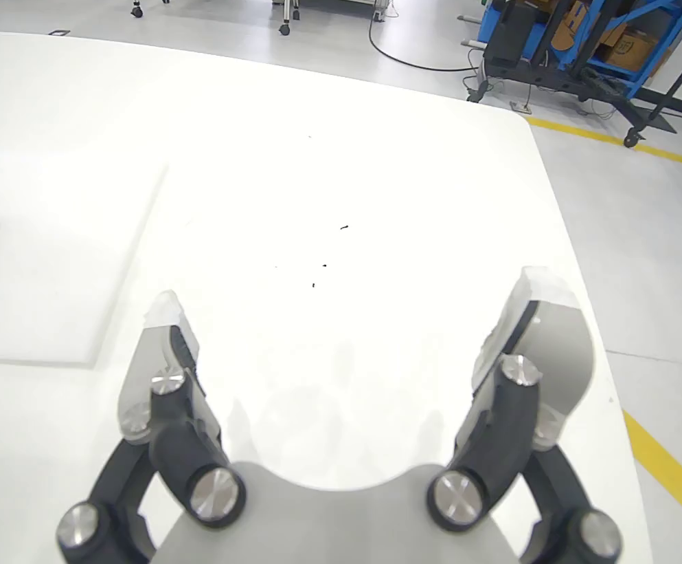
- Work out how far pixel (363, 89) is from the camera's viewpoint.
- 41.1 cm
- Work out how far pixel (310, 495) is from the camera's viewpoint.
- 6.1 cm
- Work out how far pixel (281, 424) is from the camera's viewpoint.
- 19.7 cm
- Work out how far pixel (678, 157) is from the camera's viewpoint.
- 185.9 cm
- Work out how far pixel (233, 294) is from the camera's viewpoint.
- 23.7 cm
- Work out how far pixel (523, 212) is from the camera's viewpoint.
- 32.4 cm
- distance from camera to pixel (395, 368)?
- 22.5 cm
